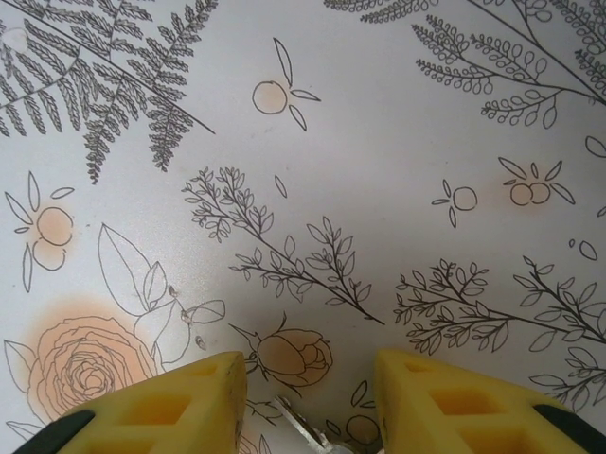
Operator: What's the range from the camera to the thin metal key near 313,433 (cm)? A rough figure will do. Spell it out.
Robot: ten centimetres
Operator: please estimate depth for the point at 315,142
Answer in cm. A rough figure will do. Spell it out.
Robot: nine centimetres
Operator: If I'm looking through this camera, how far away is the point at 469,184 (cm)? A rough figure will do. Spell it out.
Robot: nine centimetres
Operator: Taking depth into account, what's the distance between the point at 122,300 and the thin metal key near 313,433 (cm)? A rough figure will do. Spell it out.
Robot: six centimetres
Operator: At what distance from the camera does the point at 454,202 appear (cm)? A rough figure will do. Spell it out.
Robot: nine centimetres
